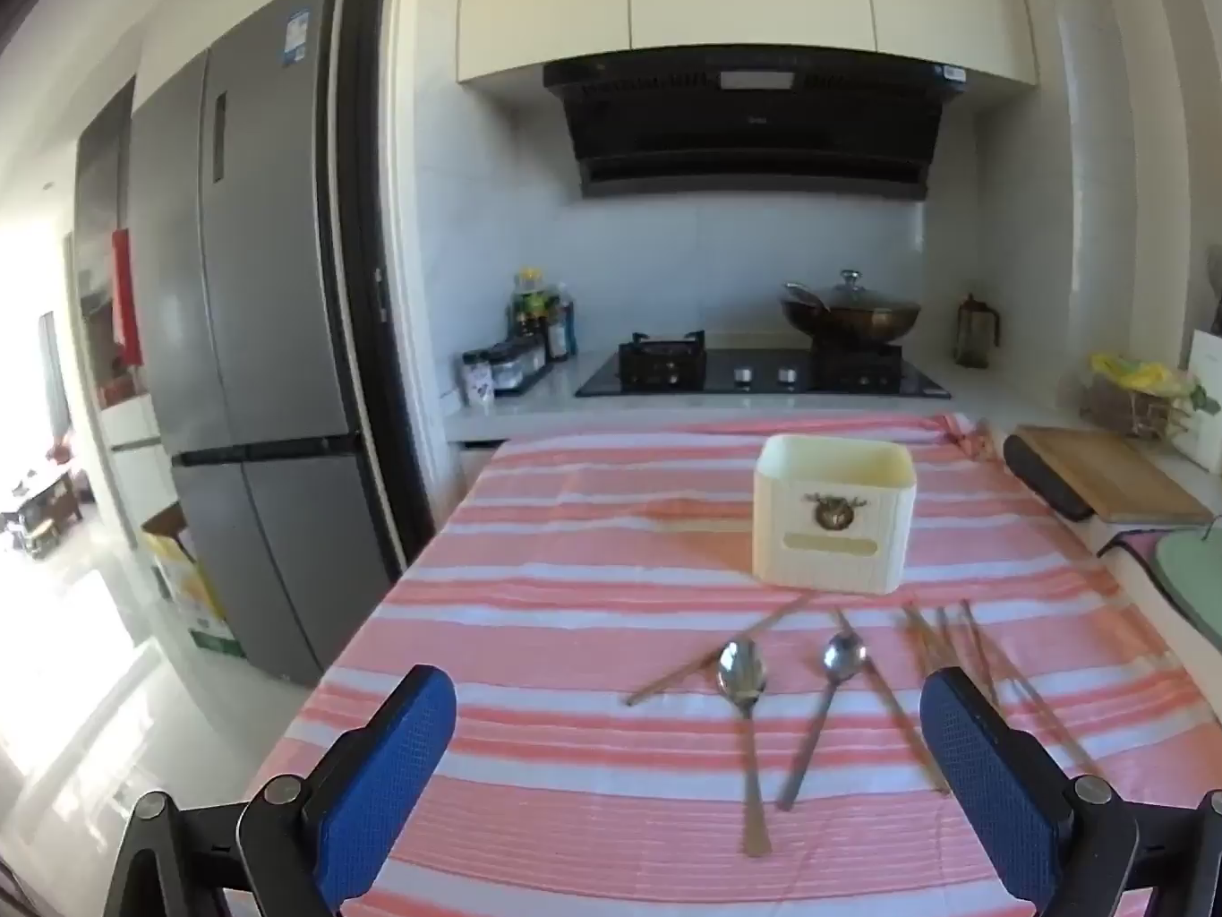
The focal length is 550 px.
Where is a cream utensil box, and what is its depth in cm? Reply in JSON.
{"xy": [833, 500], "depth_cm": 51.0}
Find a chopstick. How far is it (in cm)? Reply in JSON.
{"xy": [768, 621], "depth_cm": 51.9}
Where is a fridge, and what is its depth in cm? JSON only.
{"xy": [286, 496], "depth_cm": 103.5}
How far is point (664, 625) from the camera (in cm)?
52.2
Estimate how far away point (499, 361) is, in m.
1.052
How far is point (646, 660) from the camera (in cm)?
47.9
